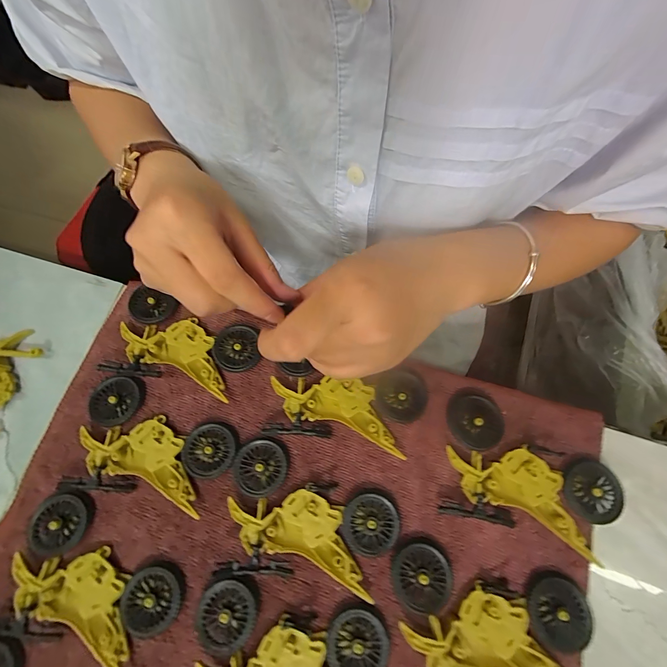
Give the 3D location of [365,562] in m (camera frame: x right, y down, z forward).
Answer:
(0.021, 0.150, 0.203)

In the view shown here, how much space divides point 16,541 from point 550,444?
0.379m

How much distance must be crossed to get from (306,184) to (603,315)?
0.402 metres

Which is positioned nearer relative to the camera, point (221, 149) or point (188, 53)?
point (188, 53)

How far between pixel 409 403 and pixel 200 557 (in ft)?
0.583

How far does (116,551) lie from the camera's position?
0.212m

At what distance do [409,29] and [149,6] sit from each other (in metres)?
0.132

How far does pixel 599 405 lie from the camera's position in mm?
345

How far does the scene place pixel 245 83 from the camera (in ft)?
0.544

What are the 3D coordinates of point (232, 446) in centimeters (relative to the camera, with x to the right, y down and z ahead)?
(-7.3, 8.1, 22.4)

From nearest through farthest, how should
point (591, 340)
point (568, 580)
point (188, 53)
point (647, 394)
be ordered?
point (188, 53)
point (568, 580)
point (647, 394)
point (591, 340)

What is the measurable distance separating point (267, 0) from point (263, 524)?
0.938ft

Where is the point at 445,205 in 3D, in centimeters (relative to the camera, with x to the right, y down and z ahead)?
(6.9, -7.9, 19.1)

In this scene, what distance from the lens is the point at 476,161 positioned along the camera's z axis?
0.165 metres

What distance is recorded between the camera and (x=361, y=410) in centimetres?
22.5

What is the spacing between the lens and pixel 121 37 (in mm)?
170

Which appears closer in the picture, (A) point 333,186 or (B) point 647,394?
(A) point 333,186

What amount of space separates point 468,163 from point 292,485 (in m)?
0.230

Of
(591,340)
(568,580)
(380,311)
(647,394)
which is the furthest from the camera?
(591,340)

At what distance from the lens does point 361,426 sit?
0.223 m

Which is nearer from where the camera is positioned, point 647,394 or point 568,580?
point 568,580

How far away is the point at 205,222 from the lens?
152 mm

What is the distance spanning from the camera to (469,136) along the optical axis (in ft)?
0.518
